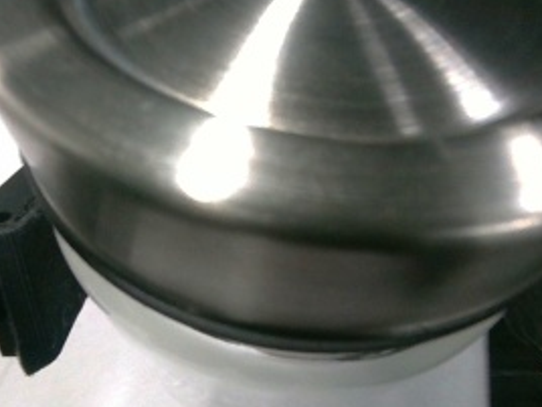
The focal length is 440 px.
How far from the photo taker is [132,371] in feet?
0.60

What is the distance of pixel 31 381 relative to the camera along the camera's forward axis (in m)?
0.18

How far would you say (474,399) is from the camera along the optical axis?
19.7cm

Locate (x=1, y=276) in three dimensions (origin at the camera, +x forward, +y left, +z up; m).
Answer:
(0.071, 0.046, -0.012)

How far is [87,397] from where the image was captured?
6.95 inches

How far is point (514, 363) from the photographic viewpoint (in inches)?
8.40

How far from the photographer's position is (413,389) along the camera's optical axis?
0.20 meters

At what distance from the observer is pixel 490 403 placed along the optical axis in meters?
0.20

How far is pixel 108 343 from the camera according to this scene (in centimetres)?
18.9

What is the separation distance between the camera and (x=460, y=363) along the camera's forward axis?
205mm
